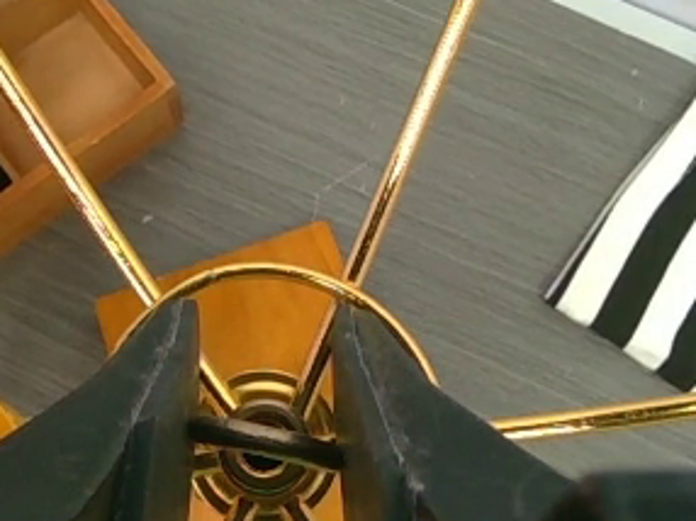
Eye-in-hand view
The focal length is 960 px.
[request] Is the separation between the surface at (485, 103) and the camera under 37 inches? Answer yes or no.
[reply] yes
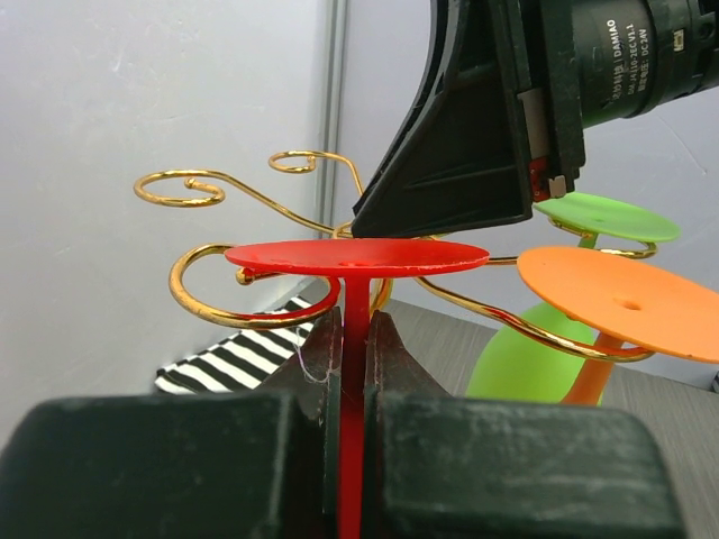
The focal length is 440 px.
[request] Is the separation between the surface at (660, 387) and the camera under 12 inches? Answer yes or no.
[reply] no
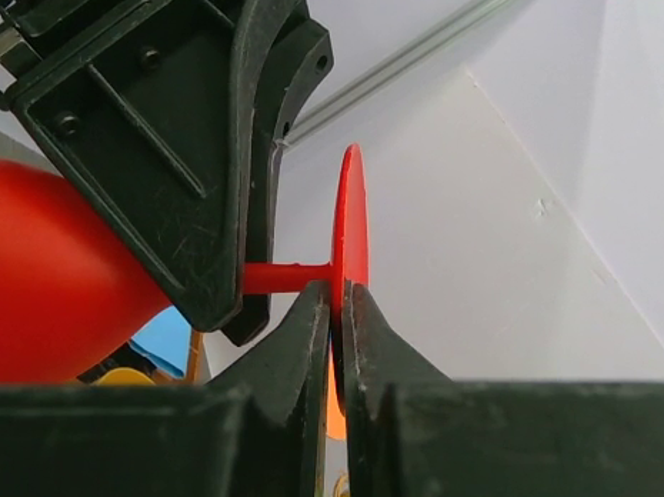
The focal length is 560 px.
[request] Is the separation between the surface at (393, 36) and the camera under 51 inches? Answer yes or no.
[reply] yes
